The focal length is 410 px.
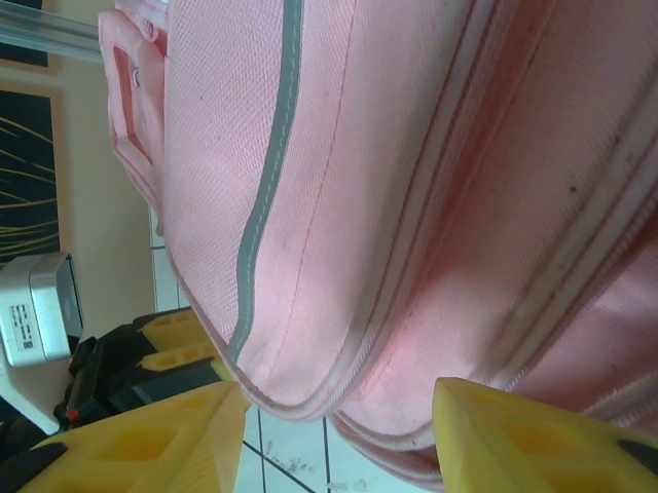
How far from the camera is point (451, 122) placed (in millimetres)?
94

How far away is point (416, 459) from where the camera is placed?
0.478ft

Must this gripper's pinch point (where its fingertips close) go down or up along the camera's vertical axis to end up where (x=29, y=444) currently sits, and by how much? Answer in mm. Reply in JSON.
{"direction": "down", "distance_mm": 60}

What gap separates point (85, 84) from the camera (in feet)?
2.05

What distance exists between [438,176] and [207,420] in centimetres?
7.5

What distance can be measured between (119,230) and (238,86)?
1.978 feet

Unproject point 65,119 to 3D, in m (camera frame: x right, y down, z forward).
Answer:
(-0.398, -0.198, 0.607)

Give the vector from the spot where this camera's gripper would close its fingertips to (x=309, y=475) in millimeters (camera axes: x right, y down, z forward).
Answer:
(-16, 138, 217)

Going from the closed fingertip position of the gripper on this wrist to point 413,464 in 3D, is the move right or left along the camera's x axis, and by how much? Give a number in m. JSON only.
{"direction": "right", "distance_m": 0.029}

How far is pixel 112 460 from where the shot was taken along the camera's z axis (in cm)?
6.1

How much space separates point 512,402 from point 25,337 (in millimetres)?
196

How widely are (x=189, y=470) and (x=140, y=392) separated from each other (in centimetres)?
14.6

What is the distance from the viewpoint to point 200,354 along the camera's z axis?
0.21 m

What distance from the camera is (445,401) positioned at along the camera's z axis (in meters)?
0.08

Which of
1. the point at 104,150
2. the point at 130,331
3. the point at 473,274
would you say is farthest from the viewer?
the point at 104,150

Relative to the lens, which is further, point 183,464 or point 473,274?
point 473,274

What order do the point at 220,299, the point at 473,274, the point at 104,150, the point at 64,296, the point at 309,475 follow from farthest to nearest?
the point at 104,150, the point at 309,475, the point at 64,296, the point at 220,299, the point at 473,274

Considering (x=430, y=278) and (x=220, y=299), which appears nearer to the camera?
(x=430, y=278)

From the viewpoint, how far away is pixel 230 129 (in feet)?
0.43

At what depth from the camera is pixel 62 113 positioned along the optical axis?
1.987 feet

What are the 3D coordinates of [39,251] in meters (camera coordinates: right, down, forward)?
(-0.421, 0.000, 0.586)

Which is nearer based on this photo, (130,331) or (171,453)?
(171,453)

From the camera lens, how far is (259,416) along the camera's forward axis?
1.211ft

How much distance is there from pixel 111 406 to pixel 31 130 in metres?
0.57

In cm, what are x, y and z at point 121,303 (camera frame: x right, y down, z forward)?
(-33.0, 8.4, 64.5)

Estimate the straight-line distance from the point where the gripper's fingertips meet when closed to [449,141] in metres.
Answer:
0.07

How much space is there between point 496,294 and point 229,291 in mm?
90
